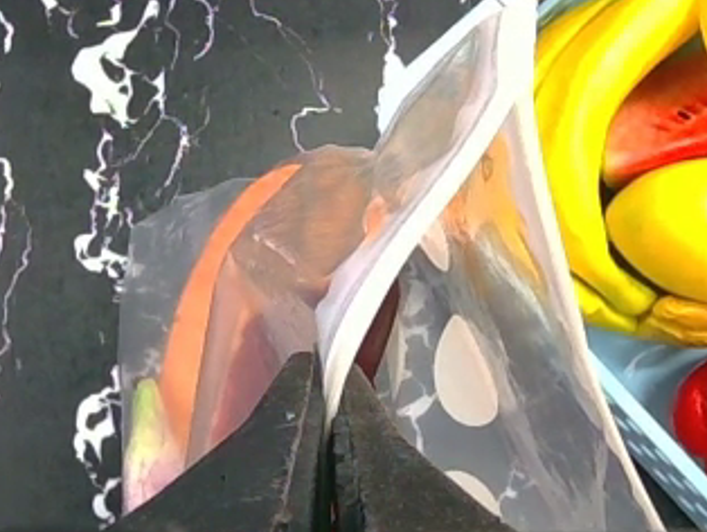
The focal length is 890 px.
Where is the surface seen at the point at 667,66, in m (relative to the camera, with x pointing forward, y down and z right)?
(0.354, -0.080, 0.126)

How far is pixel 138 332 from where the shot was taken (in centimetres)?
36.3

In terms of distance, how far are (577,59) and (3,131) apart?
23.9cm

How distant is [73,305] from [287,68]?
0.137m

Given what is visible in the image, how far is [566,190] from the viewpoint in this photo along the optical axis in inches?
12.54

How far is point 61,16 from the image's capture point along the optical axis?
0.384 m

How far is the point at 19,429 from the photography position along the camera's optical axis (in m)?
0.359

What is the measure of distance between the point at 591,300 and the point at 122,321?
0.619 feet

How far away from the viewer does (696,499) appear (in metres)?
0.329

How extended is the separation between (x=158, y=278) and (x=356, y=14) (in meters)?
0.145

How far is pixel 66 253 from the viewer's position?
37.0 cm

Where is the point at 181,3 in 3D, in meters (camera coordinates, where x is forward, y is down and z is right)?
(0.388, -0.116, -0.076)

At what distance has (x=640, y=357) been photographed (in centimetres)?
37.2

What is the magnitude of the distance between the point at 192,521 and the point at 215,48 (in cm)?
33.1

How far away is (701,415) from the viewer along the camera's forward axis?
335mm

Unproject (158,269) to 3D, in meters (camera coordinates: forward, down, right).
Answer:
(0.366, 0.001, -0.081)

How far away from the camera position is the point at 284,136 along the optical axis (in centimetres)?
38.2
